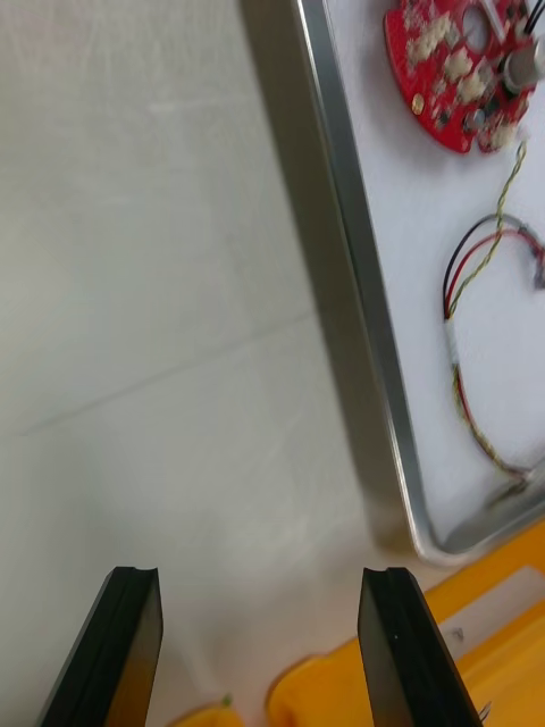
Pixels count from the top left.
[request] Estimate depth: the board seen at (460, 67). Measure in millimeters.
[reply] Around 188 mm.
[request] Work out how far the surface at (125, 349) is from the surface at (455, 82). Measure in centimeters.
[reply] Around 18.0 cm.
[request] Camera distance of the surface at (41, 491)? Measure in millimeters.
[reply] Around 178 mm.
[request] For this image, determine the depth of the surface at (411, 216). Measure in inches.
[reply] Around 8.4 in.
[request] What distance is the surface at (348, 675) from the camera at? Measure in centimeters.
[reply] Around 25.0 cm.
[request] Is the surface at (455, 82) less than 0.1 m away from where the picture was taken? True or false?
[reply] False.
